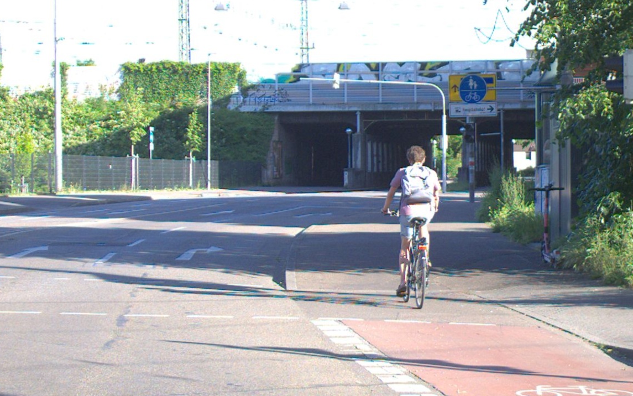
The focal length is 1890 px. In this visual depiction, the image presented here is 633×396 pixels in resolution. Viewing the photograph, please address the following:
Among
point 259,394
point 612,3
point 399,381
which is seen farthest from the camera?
point 612,3

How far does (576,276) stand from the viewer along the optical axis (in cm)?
2770

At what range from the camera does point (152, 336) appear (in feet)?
58.0

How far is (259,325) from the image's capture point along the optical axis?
749 inches

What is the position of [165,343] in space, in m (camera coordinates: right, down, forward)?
(-1.35, 1.28, 16.94)

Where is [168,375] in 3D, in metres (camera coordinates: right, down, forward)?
(-1.08, 1.29, 13.89)

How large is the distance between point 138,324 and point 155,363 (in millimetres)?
4138

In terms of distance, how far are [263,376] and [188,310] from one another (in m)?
6.75

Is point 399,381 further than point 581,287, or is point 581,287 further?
point 581,287

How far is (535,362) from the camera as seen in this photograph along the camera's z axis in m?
15.9

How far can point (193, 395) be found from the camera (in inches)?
498

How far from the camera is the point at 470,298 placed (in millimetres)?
23661

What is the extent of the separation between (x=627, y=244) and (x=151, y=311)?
27.1ft

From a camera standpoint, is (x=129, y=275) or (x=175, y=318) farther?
(x=129, y=275)

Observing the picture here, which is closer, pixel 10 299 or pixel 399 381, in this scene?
pixel 399 381

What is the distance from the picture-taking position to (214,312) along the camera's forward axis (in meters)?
20.5

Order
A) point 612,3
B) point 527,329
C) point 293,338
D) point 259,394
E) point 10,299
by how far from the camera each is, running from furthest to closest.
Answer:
point 612,3 > point 10,299 > point 527,329 > point 293,338 > point 259,394

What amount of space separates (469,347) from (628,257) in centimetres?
904

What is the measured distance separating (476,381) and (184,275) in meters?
13.9

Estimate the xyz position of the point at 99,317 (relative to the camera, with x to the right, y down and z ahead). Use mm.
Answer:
(-2231, 1225, 19530)

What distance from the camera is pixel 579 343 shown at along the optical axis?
17839 mm

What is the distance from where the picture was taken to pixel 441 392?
13225 mm

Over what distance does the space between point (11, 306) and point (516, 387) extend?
8736 millimetres
